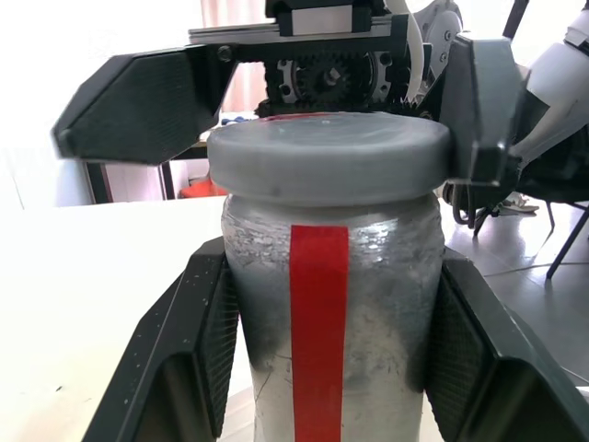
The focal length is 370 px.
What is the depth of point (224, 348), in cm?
7.4
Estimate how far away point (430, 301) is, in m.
0.07
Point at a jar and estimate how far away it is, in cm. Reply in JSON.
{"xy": [331, 331], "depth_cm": 6.5}
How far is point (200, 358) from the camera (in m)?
0.06
